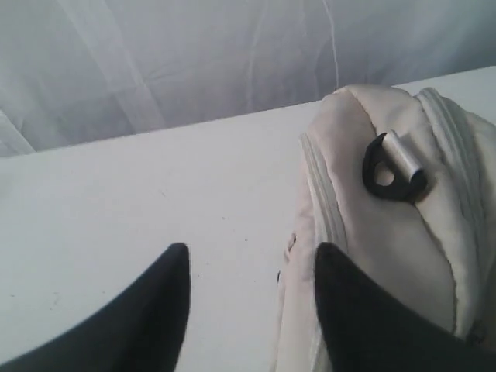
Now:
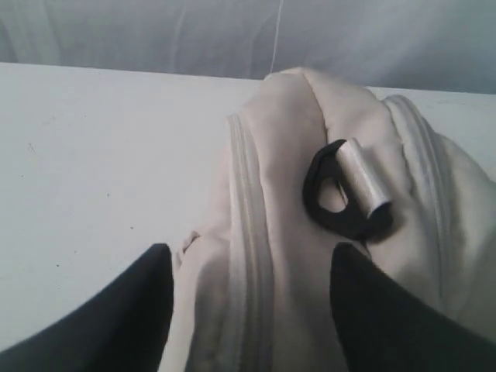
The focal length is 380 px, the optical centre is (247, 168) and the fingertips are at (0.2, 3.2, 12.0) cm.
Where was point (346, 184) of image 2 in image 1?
[391, 163]
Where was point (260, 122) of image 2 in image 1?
[322, 134]
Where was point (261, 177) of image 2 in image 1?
[328, 172]
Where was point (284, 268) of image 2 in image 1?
[352, 225]
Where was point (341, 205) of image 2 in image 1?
[391, 179]
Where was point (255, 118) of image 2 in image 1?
[318, 132]
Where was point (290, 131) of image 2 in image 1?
[345, 135]
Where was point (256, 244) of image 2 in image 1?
[331, 214]
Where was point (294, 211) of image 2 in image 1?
[356, 190]
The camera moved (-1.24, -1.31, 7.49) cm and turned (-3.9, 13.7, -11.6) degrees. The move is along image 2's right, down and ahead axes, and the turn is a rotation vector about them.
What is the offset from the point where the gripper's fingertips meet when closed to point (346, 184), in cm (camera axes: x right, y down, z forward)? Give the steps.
In image 1: (391, 163)
Lens distortion: small
Without the rotation = (391, 163) rotated by (3.9, -13.7, 11.6) degrees = (295, 157)
Parallax in x = 295 - 346 = -51 px
Pixels from centre = 295 - 247 = 48 px
Depth = (focal length × move right - pixels from centre × move ahead) / parallax = (380 × (-1.24) - 48 × 7.49) / (-51) = (-471.2 - 359.52) / (-51) = -830.72 / (-51) = 16.3 cm
Right of the camera = (x - centre x) × depth / focal length = (346 - 247) × 16.3 / 380 = 4.2 cm
Down from the camera = (y - centre y) × depth / focal length = (184 - 168) × 16.3 / 380 = 0.7 cm
Offset = (right, down, depth) - fingertips = (4.2, 0.7, 16.3) - (0.2, 3.2, 12.0) = (4.0, -2.5, 4.3) cm
Between the fingers? no
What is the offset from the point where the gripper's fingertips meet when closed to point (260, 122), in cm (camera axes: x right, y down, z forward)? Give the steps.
In image 1: (322, 134)
Lens distortion: small
Without the rotation = (322, 134) rotated by (3.9, -13.7, 11.6) degrees = (239, 115)
Parallax in x = 239 - 260 = -21 px
Pixels from centre = 239 - 247 = -8 px
Depth = (focal length × move right - pixels from centre × move ahead) / parallax = (380 × (-1.24) - (-8) × 7.49) / (-21) = (-471.2 - (-59.92)) / (-21) = -411.28 / (-21) = 19.6 cm
Right of the camera = (x - centre x) × depth / focal length = (260 - 247) × 19.6 / 380 = 0.7 cm
Down from the camera = (y - centre y) × depth / focal length = (122 - 168) × 19.6 / 380 = -2.4 cm
Offset = (right, down, depth) - fingertips = (0.7, -2.4, 19.6) - (0.2, 3.2, 12.0) = (0.5, -5.6, 7.6) cm
Between the fingers? no
